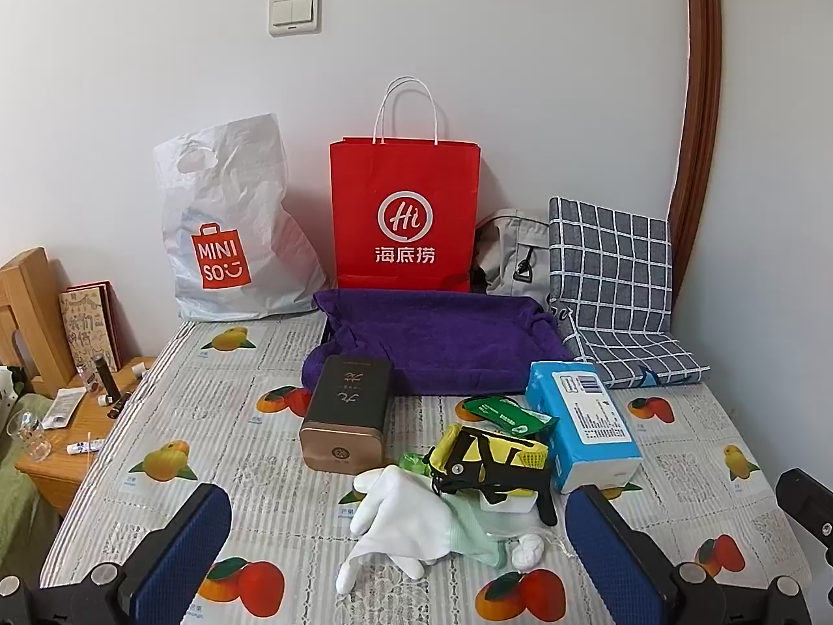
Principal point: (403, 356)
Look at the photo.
Report x, y, z in cm for the white glove, relative to the camera, with axes x right, y down, z forward. -> (0.0, 12.1, 32.2)
What translation vector, in cm, points from the camera to the blue tissue pack? Axes: x right, y down, z forward. -> (19.7, 5.2, 38.9)
What are the camera-frame x, y, z coordinates of the small white ball, in cm? The axes are x right, y down, z forward. -> (11.2, 15.6, 31.4)
